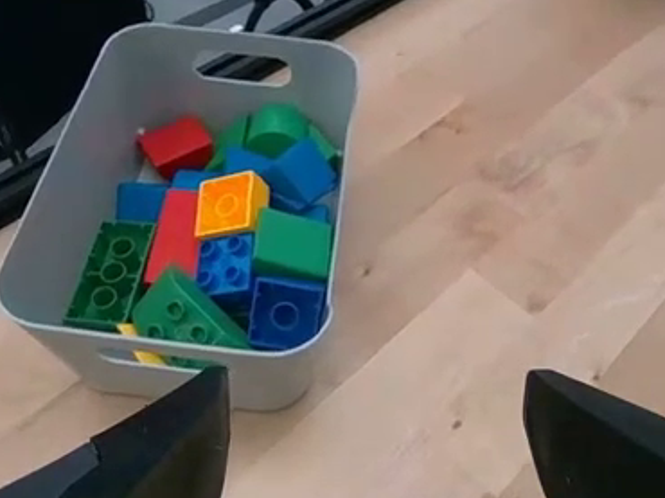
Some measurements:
**Question:** Looking at the green block at (293, 238), how wide is it? I need it in cm.
**Answer:** 3.9 centimeters

**Question:** What's the depth of the small blue block at (286, 315) in this frame? I need it in cm.
**Answer:** 28.3 centimeters

**Question:** Estimate the distance that separates the green block at (293, 238) and the small blue block at (286, 315). I need it in cm.
**Answer:** 4.0 centimeters

